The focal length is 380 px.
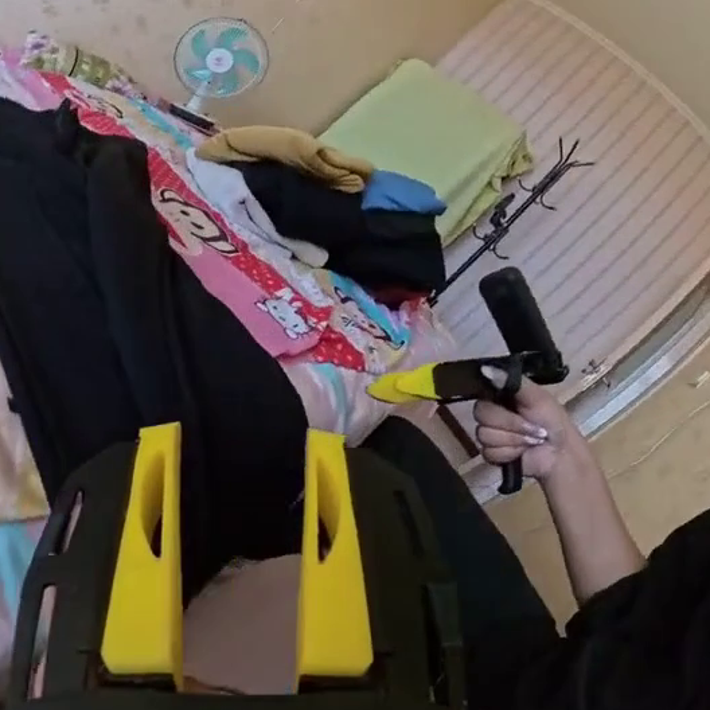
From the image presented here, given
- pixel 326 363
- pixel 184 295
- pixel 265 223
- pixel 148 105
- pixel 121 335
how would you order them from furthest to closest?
pixel 148 105 > pixel 265 223 > pixel 326 363 > pixel 184 295 > pixel 121 335

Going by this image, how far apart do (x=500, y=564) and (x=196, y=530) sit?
0.354 meters

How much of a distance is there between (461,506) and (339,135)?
2.280 m

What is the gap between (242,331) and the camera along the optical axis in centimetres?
36.3

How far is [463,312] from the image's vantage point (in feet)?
7.975

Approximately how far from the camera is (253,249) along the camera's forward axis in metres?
0.641

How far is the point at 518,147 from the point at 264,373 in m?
2.347

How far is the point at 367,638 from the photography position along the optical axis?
5.9 cm

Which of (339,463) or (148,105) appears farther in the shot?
(148,105)

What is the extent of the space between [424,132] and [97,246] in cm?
221.1

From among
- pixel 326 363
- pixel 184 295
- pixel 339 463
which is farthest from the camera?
pixel 326 363

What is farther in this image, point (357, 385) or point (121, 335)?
point (357, 385)

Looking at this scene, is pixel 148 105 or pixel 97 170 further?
pixel 148 105

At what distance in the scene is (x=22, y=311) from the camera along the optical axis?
19.7cm

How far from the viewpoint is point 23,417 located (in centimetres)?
15.5

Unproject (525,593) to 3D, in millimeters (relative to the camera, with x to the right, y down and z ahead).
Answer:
(215, 254, 371)

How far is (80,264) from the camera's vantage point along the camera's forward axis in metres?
0.268

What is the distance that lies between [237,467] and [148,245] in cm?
23.7

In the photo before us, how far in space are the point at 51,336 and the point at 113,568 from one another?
0.727ft

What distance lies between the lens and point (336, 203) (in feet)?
2.464

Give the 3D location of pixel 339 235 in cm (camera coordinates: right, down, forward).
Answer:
(-2.3, -24.1, 77.3)

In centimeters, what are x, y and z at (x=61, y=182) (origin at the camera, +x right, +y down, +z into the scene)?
(-30.4, -21.7, 32.4)

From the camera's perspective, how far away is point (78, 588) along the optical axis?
51 mm
